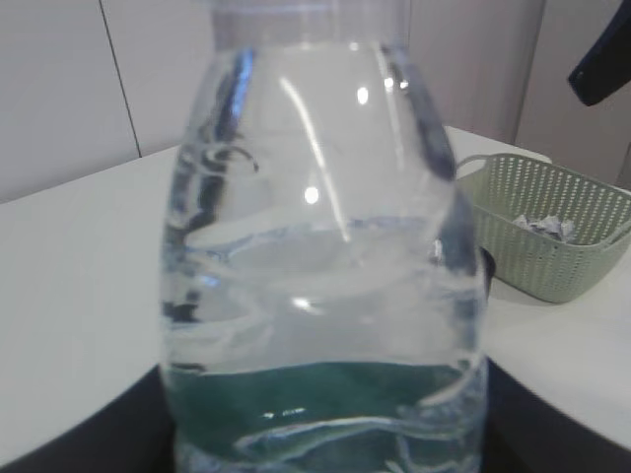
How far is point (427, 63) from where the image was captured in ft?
4.726

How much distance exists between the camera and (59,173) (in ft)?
2.930

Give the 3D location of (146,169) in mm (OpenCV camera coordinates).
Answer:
(-313, -92, 896)

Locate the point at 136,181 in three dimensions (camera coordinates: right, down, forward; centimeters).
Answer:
(-31.7, -6.7, 86.0)

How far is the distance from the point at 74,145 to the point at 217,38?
1.121ft

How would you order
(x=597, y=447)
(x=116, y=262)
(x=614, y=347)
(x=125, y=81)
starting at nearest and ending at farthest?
(x=597, y=447) → (x=614, y=347) → (x=116, y=262) → (x=125, y=81)

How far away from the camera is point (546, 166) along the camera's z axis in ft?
2.153

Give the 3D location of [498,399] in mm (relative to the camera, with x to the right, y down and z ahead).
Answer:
(30, 29, 80)

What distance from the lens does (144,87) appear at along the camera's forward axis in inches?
36.43

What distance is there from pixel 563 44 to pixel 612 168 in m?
0.495

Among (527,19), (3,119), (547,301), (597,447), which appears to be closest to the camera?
(597,447)

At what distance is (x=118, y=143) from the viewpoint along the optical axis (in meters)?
0.939

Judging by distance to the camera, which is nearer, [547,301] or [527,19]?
[547,301]

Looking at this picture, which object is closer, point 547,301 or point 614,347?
point 614,347

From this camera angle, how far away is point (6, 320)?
57.4cm

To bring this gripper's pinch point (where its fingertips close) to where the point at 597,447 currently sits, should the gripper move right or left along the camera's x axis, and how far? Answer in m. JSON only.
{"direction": "right", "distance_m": 0.036}

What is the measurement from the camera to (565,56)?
1.709 metres

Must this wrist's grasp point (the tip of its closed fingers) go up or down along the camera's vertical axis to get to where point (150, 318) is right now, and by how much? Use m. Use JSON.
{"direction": "down", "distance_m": 0.083}

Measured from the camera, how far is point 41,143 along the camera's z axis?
852mm

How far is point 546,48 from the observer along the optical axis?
1729mm

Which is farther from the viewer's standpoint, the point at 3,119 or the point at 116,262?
the point at 3,119

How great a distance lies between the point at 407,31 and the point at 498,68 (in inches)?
21.55

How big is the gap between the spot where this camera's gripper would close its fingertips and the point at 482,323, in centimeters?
46.6

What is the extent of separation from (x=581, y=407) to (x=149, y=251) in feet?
1.778

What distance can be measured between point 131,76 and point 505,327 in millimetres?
763

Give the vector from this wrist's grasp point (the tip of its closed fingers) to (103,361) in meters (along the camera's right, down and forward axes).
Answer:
(-0.227, 0.117, 0.395)

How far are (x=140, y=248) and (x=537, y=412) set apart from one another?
671 millimetres
